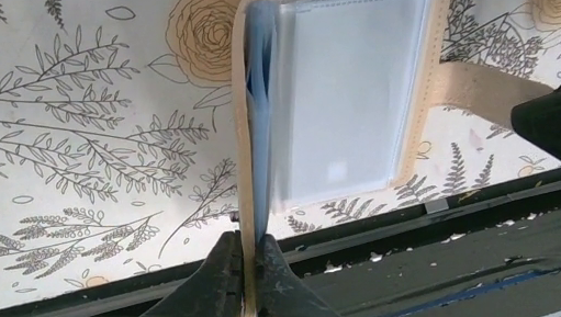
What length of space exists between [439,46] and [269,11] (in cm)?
7.7

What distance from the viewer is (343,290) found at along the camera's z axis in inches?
11.17

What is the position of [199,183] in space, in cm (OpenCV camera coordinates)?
(-3.7, 1.1, 21.0)

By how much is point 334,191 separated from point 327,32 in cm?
7.8

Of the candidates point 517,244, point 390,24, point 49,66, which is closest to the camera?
point 49,66

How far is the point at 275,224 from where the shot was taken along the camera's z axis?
237 mm

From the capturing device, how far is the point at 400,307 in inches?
12.21

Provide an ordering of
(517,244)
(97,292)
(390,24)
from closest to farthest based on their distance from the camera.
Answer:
(390,24), (97,292), (517,244)

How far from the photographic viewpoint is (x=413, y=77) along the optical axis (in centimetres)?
20.2

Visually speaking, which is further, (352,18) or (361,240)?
(361,240)

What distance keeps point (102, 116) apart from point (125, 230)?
0.06 metres

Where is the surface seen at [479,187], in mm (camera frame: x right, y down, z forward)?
(108, 16, 263)

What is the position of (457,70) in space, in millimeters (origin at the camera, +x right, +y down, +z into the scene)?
(76, -38, 209)

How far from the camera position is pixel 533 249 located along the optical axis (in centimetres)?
31.2

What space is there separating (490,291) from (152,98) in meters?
0.27

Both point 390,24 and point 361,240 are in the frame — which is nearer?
point 390,24

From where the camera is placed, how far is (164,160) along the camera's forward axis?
0.649 feet

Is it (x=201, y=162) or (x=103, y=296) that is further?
(x=103, y=296)

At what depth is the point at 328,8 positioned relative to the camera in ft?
0.57

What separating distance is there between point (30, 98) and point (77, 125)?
0.75 inches

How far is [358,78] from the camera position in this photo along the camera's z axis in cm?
19.4

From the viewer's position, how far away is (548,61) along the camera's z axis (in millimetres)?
224

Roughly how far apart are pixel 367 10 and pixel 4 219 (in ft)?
0.56
